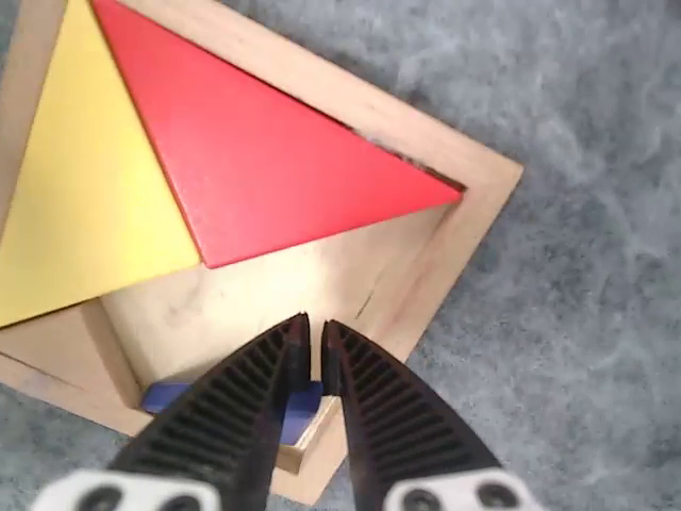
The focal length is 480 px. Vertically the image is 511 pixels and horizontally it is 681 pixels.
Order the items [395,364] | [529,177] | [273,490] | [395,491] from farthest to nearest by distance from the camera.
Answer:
1. [273,490]
2. [529,177]
3. [395,364]
4. [395,491]

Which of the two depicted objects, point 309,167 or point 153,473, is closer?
point 153,473

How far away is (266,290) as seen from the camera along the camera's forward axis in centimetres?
14.1

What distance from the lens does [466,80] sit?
12.3cm

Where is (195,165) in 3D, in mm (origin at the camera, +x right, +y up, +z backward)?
(-35, 22, -122)

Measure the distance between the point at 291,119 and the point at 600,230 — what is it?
0.295 ft

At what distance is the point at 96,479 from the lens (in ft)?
0.24

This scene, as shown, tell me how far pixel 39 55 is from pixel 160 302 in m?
0.07

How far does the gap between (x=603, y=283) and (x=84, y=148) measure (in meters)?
0.14

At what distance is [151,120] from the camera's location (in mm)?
119

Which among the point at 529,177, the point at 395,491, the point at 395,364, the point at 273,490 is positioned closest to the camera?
the point at 395,491

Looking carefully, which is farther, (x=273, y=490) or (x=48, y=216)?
(x=273, y=490)

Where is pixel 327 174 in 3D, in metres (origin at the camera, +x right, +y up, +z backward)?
(-0.002, 0.020, -0.122)

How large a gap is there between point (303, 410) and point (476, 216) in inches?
2.69

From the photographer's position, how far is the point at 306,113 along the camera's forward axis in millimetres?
117

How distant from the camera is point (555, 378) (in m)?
0.15

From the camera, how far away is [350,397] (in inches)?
3.94

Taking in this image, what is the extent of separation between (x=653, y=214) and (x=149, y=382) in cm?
15.5

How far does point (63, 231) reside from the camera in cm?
12.8

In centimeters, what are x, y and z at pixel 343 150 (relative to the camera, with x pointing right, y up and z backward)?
(0.2, 2.5, -12.0)

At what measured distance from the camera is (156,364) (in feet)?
0.49

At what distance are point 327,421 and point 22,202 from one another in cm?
10.5
